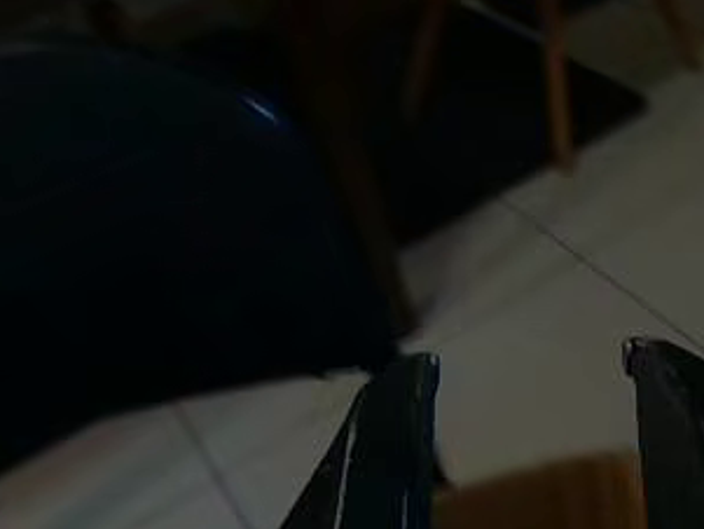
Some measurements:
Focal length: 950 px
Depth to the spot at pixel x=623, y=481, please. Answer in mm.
Estimated at 362 mm.

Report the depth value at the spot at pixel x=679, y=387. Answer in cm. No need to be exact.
Around 9 cm.

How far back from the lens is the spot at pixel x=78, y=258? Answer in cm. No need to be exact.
About 43 cm.

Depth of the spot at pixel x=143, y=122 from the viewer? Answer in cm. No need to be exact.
Approximately 42 cm.

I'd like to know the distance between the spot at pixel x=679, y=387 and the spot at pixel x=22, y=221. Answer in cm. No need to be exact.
I'd say 38 cm.

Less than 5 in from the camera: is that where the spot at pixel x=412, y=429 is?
Yep.

